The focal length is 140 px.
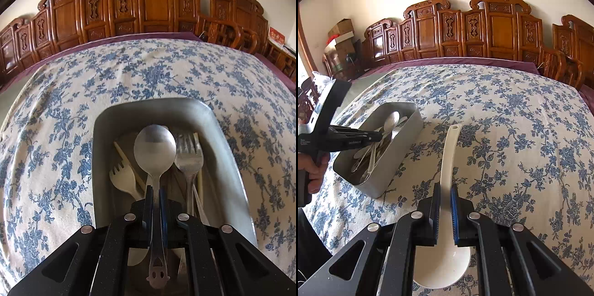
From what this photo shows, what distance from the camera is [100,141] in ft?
0.437

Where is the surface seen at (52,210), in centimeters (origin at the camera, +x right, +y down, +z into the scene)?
(-12.4, 7.8, 13.6)

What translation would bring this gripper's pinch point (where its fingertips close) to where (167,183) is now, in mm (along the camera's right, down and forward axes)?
(14, -2, 23)

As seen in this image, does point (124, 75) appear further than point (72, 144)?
Yes

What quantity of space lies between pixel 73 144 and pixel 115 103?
95 millimetres

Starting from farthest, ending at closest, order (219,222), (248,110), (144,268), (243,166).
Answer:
(248,110), (243,166), (219,222), (144,268)

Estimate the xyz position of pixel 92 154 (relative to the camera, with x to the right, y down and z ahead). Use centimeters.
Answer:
(-4.7, 0.5, 11.2)

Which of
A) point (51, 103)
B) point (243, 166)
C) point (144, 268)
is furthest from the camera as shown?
point (51, 103)

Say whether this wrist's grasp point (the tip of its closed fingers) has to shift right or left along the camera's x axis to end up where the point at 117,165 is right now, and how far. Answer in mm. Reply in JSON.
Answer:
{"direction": "left", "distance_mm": 42}

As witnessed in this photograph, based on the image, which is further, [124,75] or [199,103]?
[124,75]

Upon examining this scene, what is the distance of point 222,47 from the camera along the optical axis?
41.7 cm

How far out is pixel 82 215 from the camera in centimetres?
13.6

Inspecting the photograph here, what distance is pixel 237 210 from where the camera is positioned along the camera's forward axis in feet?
0.328

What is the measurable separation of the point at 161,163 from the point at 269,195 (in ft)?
0.551

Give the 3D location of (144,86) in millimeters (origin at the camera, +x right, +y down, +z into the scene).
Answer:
(-8, -112, 240)

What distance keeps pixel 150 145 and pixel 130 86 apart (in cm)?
15.4

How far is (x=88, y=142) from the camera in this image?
7.27 inches

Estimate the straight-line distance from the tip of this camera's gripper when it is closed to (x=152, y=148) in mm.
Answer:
42

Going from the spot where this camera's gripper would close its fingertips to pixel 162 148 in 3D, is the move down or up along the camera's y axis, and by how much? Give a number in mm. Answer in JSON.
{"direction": "up", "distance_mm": 41}

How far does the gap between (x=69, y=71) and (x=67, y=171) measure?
30.9 cm

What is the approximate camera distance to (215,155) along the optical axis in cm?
14.0

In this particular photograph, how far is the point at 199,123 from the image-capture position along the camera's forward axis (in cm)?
16.2

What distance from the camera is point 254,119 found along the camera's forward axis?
0.205 metres

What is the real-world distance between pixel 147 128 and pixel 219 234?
11.6cm

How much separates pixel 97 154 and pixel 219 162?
0.397 ft

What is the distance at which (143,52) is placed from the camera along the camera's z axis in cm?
33.1
